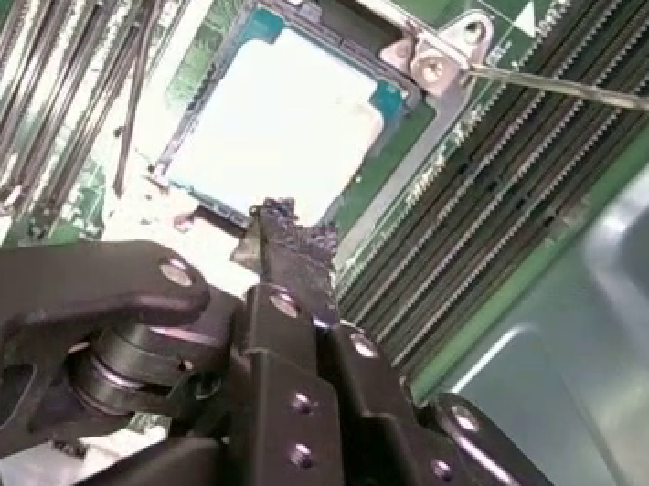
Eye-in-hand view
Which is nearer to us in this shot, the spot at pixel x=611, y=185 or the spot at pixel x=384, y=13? Looking at the spot at pixel x=611, y=185 and the spot at pixel x=384, y=13, what sits nearer the lens is the spot at pixel x=384, y=13.
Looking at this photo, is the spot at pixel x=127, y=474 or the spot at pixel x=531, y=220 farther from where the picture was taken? Between the spot at pixel x=531, y=220 and the spot at pixel x=127, y=474, the one that lies farther from the camera is the spot at pixel x=531, y=220.
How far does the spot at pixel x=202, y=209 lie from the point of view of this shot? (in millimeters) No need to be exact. The picture puts the spot at pixel x=202, y=209 at a depth of 209 mm.
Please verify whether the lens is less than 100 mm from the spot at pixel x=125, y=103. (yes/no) no
